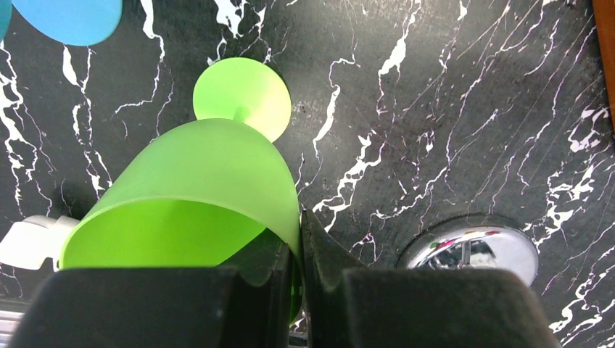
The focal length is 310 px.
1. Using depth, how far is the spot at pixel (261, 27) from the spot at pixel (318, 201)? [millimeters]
~157 mm
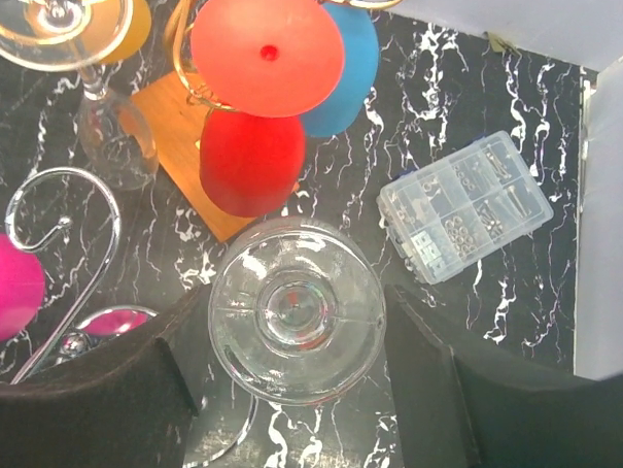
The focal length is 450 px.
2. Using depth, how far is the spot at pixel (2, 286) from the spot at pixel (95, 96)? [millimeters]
~134 mm
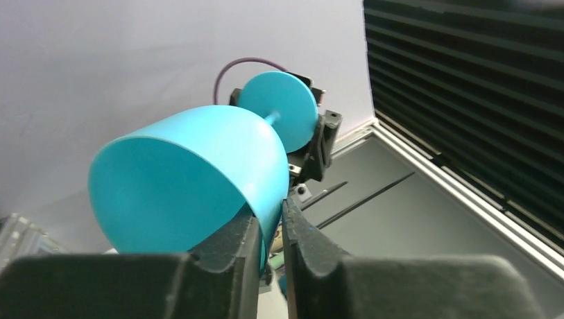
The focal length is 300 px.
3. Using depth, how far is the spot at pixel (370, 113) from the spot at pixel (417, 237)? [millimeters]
~2284 mm
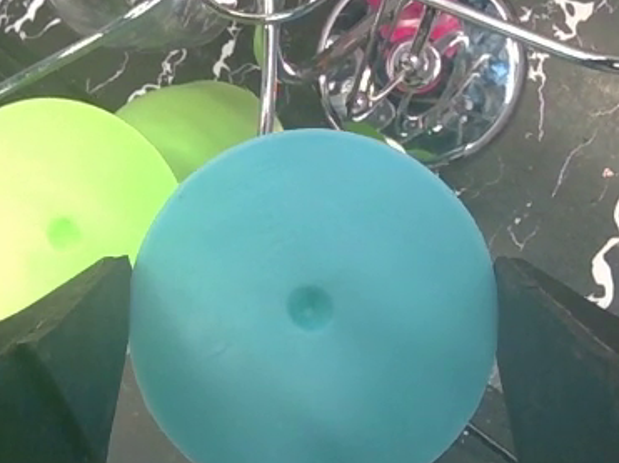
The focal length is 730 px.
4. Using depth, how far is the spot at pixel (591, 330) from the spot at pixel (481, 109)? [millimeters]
~395 mm
